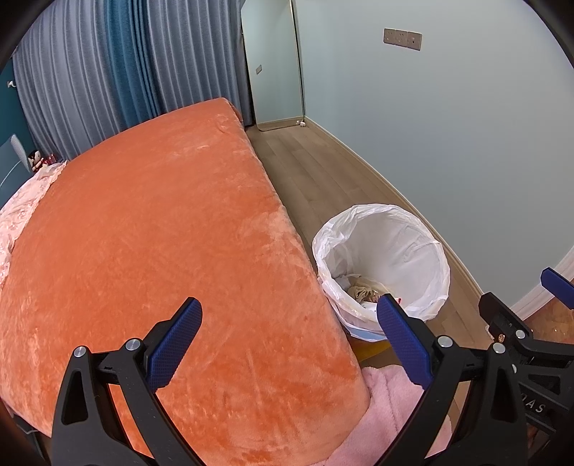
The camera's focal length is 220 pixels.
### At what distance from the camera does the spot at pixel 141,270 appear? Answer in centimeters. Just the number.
39.0

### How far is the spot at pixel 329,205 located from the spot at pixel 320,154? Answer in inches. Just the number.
22.9

